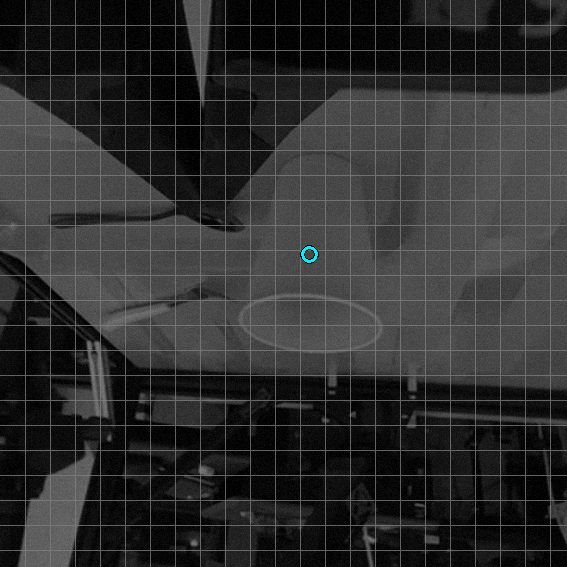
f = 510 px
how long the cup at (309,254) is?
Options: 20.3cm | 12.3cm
12.3cm
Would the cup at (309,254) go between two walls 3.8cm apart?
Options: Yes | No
No
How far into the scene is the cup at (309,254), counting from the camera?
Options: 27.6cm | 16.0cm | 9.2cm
27.6cm
